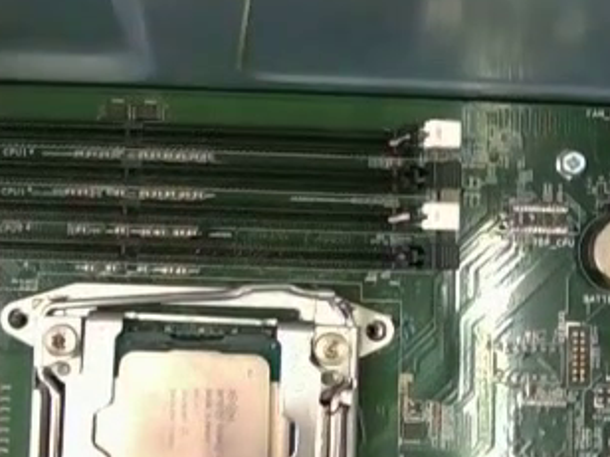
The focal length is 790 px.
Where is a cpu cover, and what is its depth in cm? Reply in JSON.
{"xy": [335, 434], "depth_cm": 20.0}
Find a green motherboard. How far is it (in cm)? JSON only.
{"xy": [541, 361], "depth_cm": 20.8}
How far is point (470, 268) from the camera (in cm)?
20.9
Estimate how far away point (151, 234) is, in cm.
20.7
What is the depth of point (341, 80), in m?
0.20
